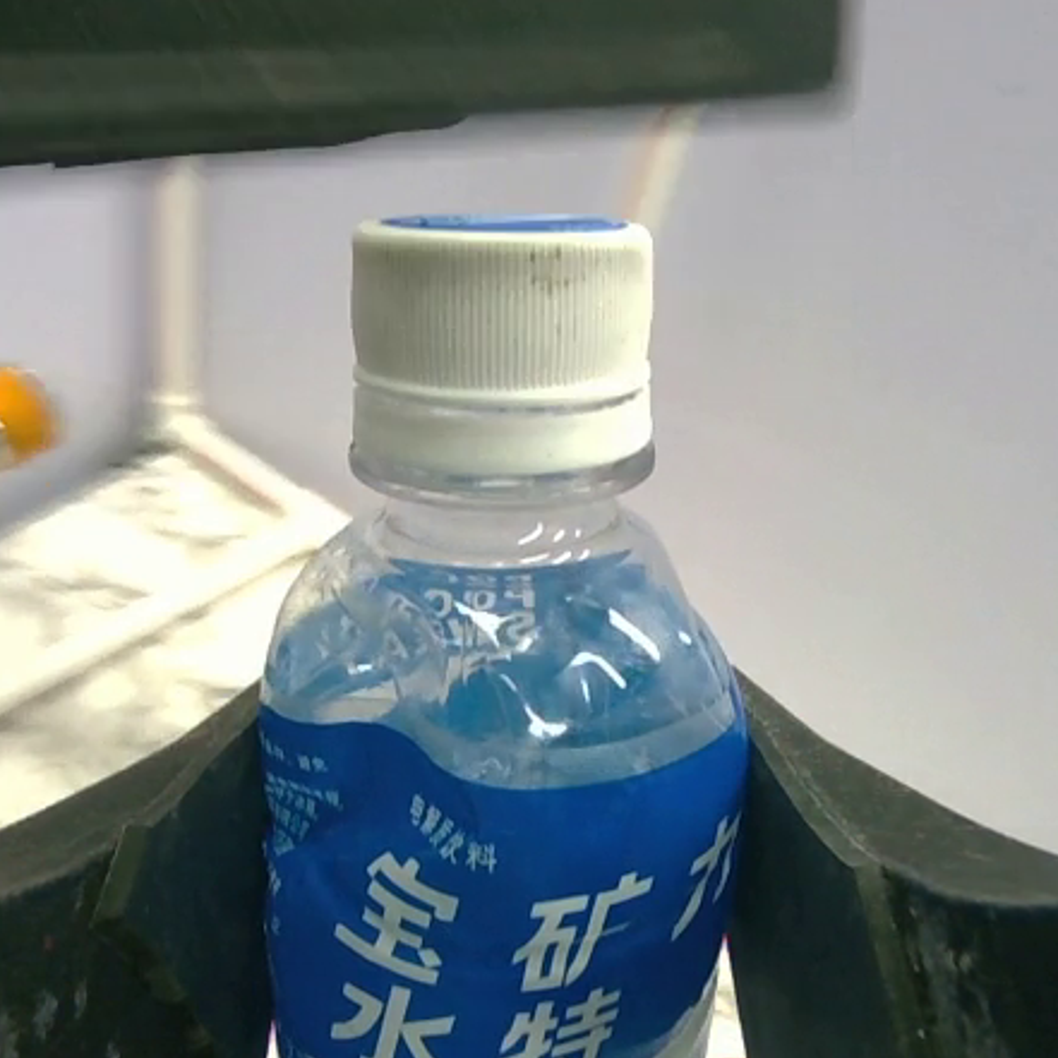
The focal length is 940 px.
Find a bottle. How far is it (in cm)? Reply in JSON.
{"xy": [505, 728], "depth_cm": 8.9}
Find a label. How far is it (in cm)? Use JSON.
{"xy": [493, 953], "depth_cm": 9.2}
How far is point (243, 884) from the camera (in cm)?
10.8
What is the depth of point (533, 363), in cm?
8.9
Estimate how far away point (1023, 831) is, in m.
0.714
